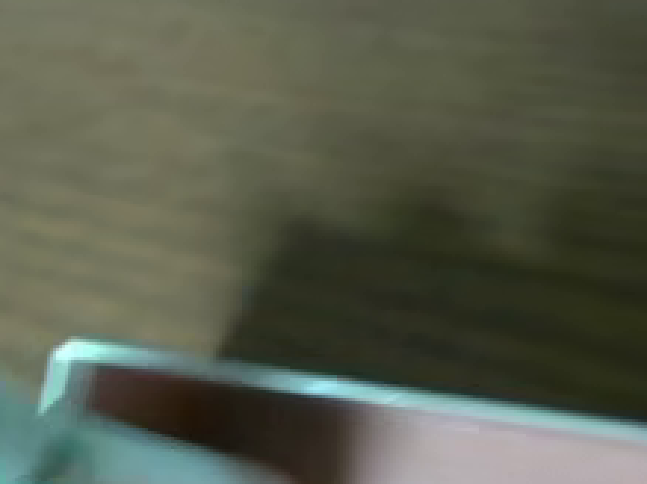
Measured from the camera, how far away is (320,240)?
0.957 ft

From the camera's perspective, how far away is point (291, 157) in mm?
300

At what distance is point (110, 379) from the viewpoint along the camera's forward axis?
0.201m

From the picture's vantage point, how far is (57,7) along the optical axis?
32.9 cm

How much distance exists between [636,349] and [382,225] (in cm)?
8.1

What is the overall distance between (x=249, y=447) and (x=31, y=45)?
15.4 cm

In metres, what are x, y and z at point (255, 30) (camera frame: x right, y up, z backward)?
(-0.021, 0.066, -0.312)

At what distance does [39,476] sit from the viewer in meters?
0.120

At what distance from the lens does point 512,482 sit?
0.263 metres

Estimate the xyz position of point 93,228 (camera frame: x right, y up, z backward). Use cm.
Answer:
(-7.3, 0.4, -30.8)

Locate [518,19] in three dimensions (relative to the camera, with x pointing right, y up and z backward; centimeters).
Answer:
(5.8, 6.6, -29.4)

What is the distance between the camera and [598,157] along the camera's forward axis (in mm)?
280

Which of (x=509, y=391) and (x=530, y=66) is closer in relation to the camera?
(x=509, y=391)

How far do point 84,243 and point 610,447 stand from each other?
172 millimetres

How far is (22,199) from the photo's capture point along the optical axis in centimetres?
31.6

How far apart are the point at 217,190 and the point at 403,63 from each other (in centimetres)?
6.9

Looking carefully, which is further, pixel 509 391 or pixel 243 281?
pixel 243 281

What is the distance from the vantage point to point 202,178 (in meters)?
0.304

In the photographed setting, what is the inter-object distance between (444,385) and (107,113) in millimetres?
140

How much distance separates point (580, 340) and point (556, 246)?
0.092 feet

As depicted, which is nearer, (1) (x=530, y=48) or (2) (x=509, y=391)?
(2) (x=509, y=391)
